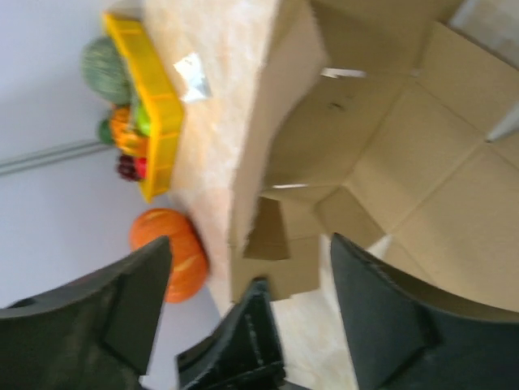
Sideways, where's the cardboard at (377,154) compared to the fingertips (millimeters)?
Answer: 94 to the right
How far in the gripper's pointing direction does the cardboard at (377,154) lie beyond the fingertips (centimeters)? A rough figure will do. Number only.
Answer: 10
